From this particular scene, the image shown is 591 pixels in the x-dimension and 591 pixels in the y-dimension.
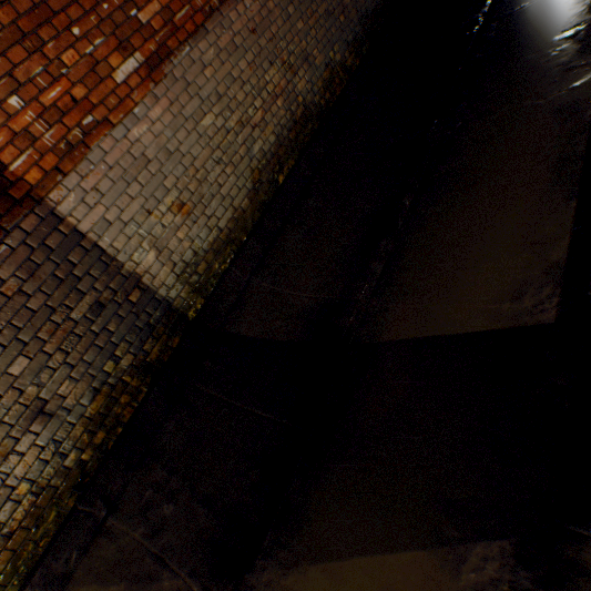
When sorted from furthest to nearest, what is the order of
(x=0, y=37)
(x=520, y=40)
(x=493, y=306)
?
(x=520, y=40) → (x=0, y=37) → (x=493, y=306)

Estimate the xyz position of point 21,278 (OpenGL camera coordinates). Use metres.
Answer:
(-2.05, 0.11, -2.80)

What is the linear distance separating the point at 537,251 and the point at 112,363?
11.7ft

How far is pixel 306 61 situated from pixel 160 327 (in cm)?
396

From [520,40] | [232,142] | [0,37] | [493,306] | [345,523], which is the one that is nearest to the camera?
[345,523]

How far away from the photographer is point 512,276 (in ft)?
8.17

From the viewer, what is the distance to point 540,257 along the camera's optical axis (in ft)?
8.01

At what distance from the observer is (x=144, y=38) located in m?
3.46

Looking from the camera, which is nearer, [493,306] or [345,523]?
[345,523]

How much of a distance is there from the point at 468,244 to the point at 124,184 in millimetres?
3050

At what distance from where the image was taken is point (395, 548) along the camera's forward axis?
1896 mm

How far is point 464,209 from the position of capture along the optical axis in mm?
3243

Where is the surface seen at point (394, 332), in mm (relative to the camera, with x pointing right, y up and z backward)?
(819, -310, -2869)

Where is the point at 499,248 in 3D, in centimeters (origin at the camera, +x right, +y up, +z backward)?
(160, 36, -271)

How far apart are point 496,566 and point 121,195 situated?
3730 mm

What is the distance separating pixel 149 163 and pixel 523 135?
3539mm

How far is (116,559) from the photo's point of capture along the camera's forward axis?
277cm

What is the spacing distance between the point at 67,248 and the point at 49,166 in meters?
0.63

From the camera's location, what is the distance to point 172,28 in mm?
3641

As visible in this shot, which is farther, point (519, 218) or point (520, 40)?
point (520, 40)

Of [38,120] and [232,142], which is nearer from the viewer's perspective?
[38,120]

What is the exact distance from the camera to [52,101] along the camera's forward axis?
2.96 m

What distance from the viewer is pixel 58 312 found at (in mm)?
2951
